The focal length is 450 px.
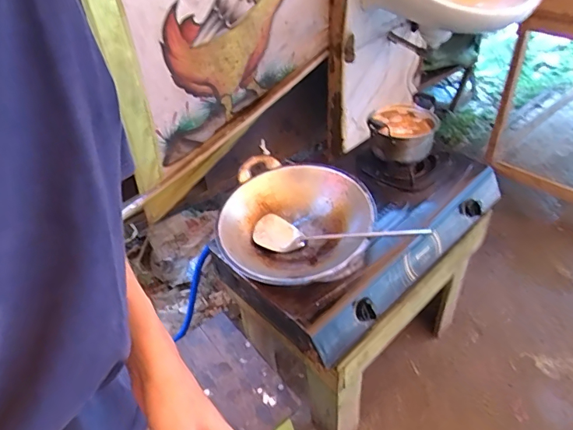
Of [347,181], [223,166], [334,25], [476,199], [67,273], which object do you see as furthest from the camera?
[223,166]

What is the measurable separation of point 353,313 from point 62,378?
683 millimetres

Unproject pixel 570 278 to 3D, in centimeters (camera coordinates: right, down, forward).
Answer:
(102.0, 22.7, 161.8)

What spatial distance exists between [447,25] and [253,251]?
33.72 inches

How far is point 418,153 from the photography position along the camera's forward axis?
1.123 m

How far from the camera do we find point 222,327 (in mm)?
1040

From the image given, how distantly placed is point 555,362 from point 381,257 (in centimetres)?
86.9

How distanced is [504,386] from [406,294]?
656 millimetres

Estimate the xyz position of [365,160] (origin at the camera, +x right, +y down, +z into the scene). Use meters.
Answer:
(0.213, -0.147, 1.198)

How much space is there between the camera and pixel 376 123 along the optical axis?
1.092 meters

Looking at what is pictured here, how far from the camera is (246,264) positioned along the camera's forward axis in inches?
34.92

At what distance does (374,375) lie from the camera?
1.402 meters

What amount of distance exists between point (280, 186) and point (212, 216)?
27.67 inches

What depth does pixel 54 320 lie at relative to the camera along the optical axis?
0.997 ft

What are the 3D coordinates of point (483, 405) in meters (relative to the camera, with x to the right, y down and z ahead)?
(0.582, 0.562, 1.353)

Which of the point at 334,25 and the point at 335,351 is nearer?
the point at 335,351

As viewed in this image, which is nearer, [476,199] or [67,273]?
[67,273]

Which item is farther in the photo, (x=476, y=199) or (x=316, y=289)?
(x=476, y=199)

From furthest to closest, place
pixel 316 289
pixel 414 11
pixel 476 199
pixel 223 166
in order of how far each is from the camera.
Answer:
pixel 223 166 > pixel 414 11 > pixel 476 199 > pixel 316 289

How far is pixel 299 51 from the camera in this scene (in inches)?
56.88

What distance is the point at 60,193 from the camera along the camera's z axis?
28.9 cm

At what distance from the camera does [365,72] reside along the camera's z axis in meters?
1.608

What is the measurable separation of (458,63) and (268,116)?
1.250 metres
